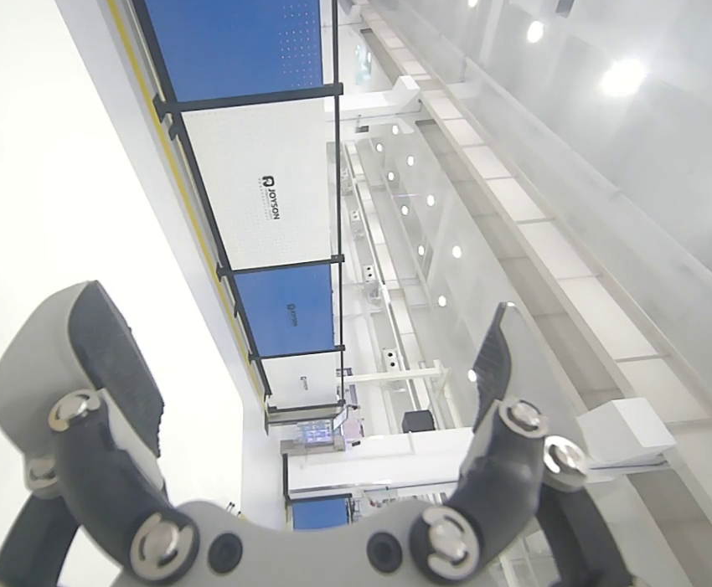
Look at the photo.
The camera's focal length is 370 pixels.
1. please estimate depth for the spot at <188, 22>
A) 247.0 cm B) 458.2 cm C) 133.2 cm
C
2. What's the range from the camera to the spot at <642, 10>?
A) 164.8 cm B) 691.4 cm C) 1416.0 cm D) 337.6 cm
D
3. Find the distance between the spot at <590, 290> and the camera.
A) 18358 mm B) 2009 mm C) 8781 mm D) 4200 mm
D
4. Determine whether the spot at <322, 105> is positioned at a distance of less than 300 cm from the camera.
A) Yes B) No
A
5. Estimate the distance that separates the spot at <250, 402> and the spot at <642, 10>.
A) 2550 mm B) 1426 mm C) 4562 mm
C
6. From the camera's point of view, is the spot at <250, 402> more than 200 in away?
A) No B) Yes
A
